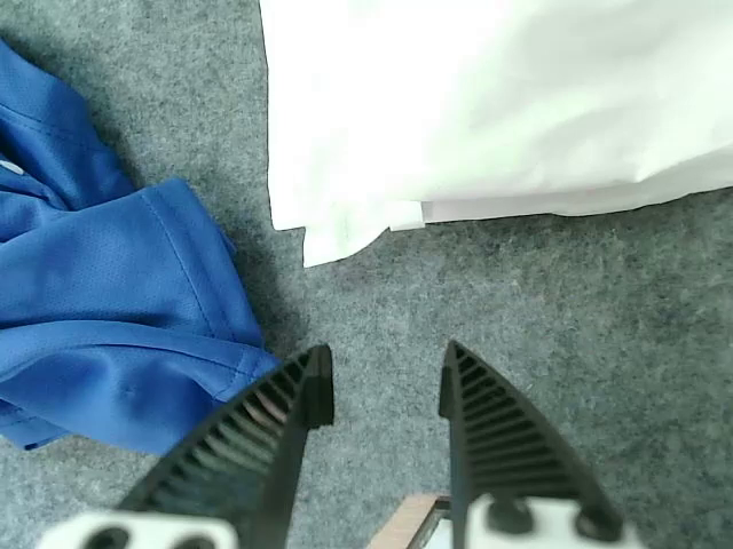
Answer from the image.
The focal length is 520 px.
Need to know if the surface at (621, 109) is further from the camera than the surface at (435, 509). Format: JSON
Answer: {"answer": false}
Need to know if the surface at (104, 135) is further from the camera than the surface at (164, 227). Format: JSON
Answer: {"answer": true}
Estimate, in the real 3D scene, the distance from the surface at (211, 323) to the surface at (104, 135). Answer in millimetres. A rough figure will do. Format: JSON
Answer: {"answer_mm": 103}
